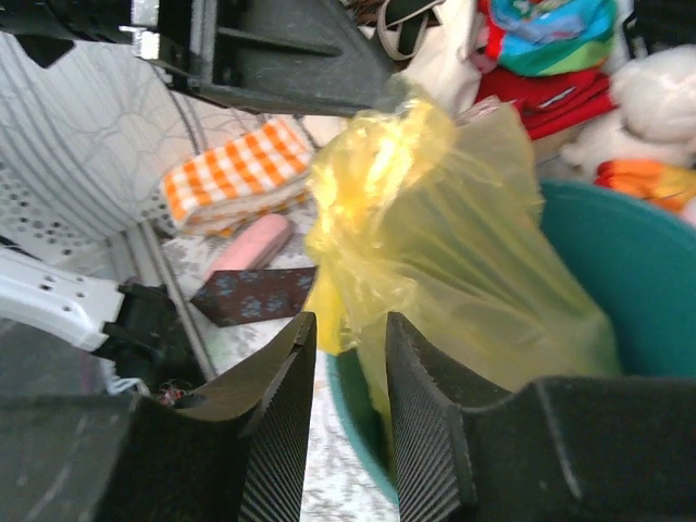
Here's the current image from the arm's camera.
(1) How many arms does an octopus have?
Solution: An octopus has eight arms.
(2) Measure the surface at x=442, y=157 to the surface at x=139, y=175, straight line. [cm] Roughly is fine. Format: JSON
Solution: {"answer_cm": 69}
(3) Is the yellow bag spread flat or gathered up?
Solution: It is gathered up at the top.
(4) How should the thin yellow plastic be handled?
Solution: Grip it gently and lift it slowly so it doesn't tear or snag.
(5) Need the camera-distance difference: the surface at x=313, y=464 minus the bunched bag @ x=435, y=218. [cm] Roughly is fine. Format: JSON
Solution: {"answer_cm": 29}
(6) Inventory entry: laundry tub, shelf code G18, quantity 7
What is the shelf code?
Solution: Shelf code G18
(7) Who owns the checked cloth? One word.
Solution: Unknown
